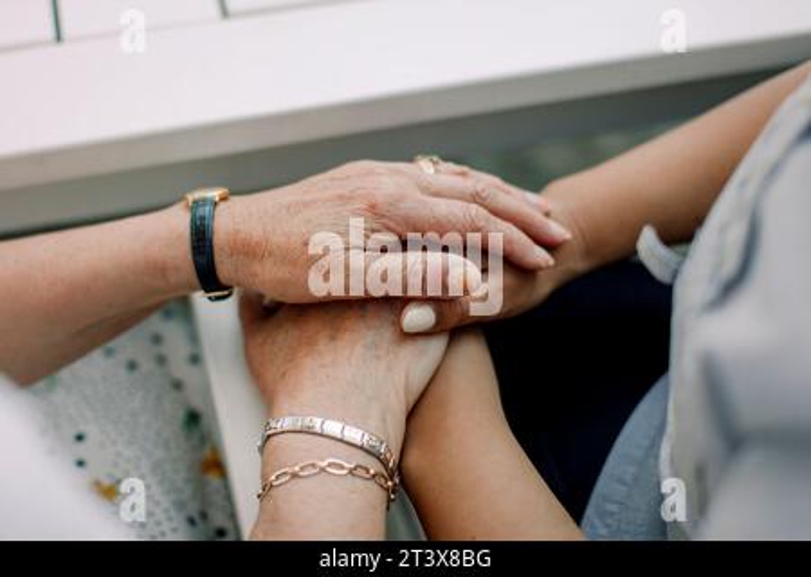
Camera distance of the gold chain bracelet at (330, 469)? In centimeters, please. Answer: 60.2
